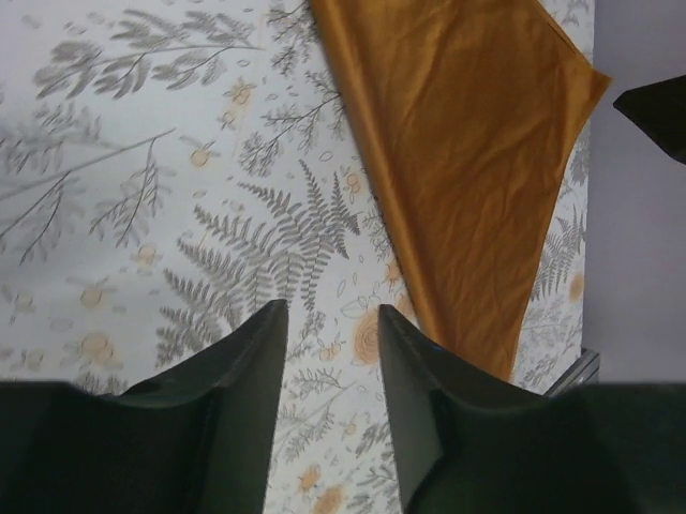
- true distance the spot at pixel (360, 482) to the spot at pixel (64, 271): 29 cm.
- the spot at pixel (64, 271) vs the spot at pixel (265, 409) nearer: The spot at pixel (265, 409).
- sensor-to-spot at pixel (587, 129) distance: 49 cm.
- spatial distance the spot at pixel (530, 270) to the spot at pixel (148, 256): 40 cm.
